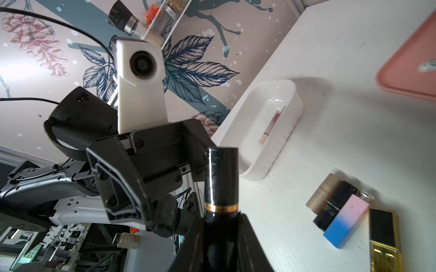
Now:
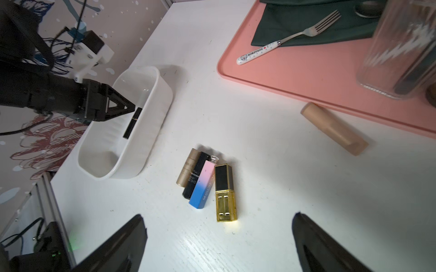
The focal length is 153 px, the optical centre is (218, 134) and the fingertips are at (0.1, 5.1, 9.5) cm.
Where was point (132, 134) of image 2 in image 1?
[263, 147]
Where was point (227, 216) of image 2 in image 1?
out of view
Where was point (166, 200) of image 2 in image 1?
[288, 216]
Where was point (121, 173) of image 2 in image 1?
[248, 176]
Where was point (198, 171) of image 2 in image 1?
[338, 203]
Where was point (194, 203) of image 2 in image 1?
[331, 238]
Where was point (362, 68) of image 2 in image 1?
out of view
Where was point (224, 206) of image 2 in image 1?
[385, 267]
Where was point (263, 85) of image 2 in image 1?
out of view
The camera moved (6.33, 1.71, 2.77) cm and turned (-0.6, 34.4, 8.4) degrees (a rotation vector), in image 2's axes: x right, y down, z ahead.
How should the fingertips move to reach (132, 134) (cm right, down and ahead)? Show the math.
Match in image 1: (263, 147)
Lens distortion: small
With the camera's turn undone = (263, 147) rotated by (0.6, -34.4, -8.4) degrees = (170, 146)
Shift in x = 170 - 132 = 38 px
Pixels from centre = 170 - 218 = -48 px
Depth = (focal length · move right - pixels from centre · move ahead) / shift = (153 · 6.33 - (-48) · 2.77) / 38 = (968.49 - (-132.96)) / 38 = 1101.45 / 38 = 29.0 cm
Right of the camera ≈ -16.5 cm
Down from the camera ≈ 0.1 cm
Offset = (right, down, depth) - fingertips = (-16.5, 0.1, 29.0) - (0.1, 5.1, 9.5) = (-16.6, -5.0, 19.5) cm
Between the fingers? no
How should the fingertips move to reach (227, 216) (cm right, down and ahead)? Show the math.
Match in image 1: out of view, so can't triangulate
Depth ≈ 21.0 cm
Right of the camera ≈ 1.2 cm
Down from the camera ≈ 10.5 cm
Offset = (right, down, depth) - fingertips = (1.2, 10.5, 21.0) - (0.1, 5.1, 9.5) = (1.1, 5.4, 11.5) cm
Between the fingers? no
